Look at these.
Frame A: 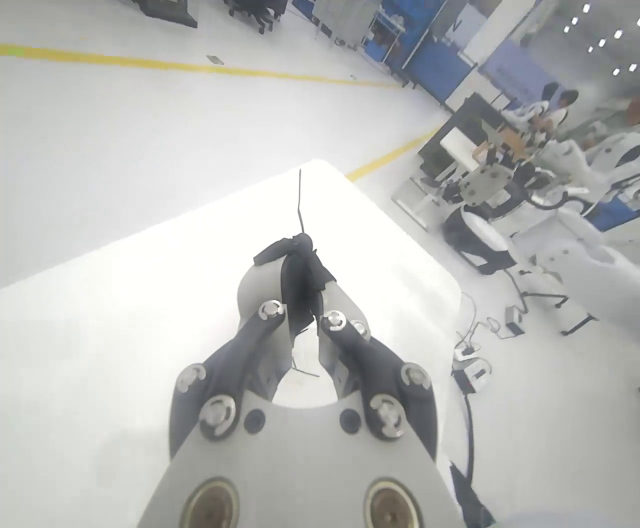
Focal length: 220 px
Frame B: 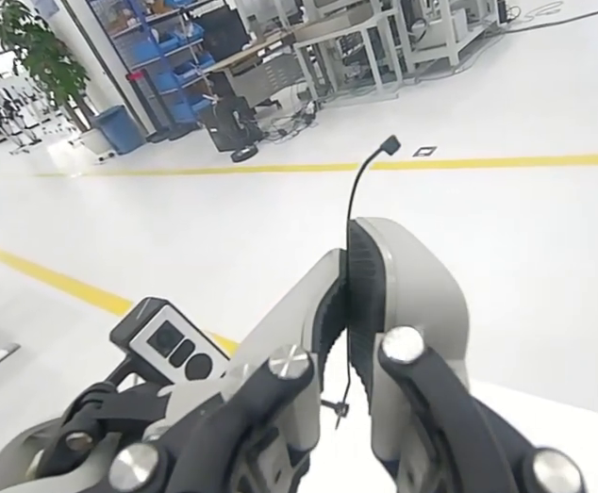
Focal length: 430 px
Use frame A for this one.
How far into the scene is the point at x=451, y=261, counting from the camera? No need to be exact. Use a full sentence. Relative to the camera, the point at x=451, y=261 sits at a depth of 2.1 meters.
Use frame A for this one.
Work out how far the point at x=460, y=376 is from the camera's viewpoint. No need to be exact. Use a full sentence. The point at x=460, y=376 appears at a camera distance of 1.4 meters.
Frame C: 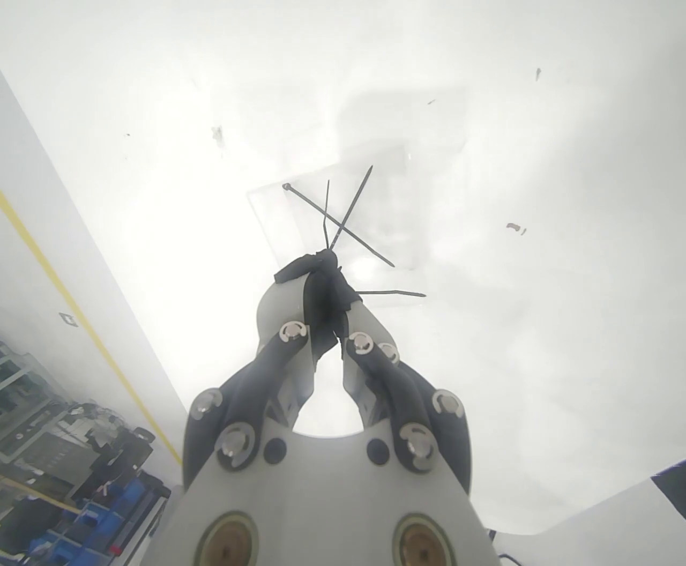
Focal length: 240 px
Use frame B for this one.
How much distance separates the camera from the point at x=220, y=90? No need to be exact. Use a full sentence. The estimated depth of the point at x=220, y=90 from the camera is 4.2 meters.
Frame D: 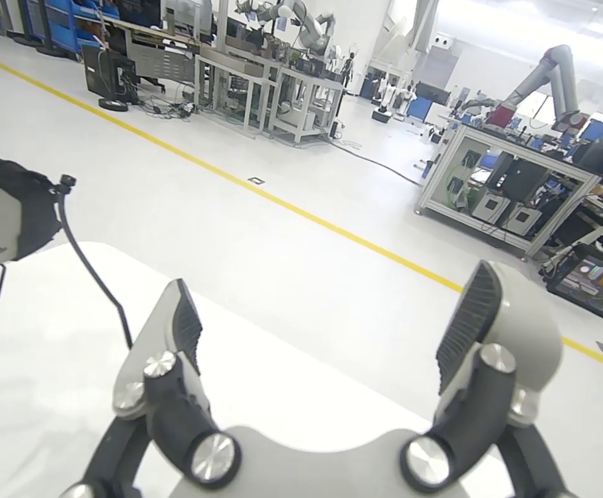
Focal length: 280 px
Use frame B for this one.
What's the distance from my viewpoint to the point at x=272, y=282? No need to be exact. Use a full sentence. Relative to the camera, the point at x=272, y=282 sits at a depth of 2.1 meters.
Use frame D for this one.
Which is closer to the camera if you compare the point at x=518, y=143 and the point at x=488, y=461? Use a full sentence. Looking at the point at x=518, y=143 and the point at x=488, y=461, the camera sits closer to the point at x=488, y=461.
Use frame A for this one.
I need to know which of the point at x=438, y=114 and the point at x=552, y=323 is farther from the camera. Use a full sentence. Between the point at x=438, y=114 and the point at x=552, y=323, the one lying at greater depth is the point at x=438, y=114.
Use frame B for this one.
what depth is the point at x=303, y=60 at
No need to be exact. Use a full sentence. The camera is separated from the point at x=303, y=60 by 4.1 meters.
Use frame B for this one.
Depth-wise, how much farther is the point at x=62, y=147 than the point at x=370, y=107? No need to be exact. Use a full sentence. The point at x=62, y=147 is more remote from the camera than the point at x=370, y=107 by 3.2 meters.
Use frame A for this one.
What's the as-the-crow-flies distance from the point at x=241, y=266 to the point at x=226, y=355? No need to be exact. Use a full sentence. distance from the point at x=241, y=266 to the point at x=226, y=355 is roughly 0.3 meters
